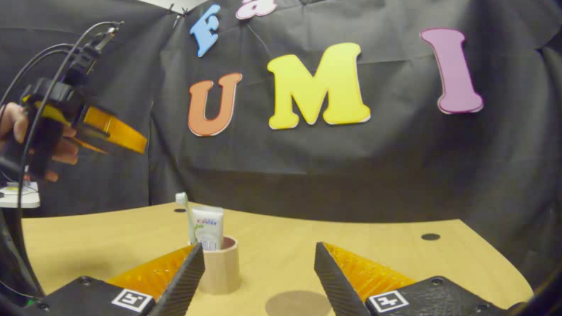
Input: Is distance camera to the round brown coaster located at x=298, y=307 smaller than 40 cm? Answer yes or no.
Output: yes
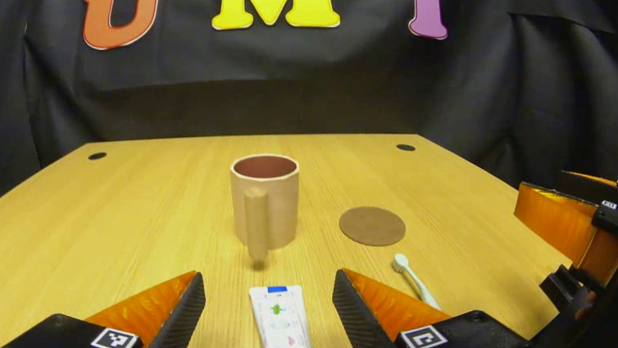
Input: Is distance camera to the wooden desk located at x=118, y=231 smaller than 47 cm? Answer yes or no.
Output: yes
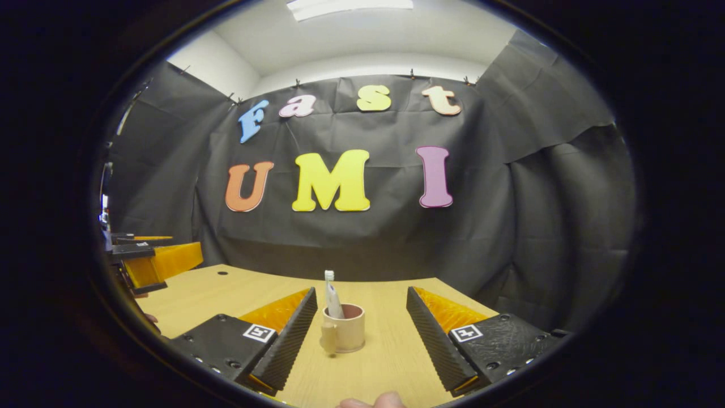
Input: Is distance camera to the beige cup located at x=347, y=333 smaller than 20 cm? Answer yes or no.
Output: no
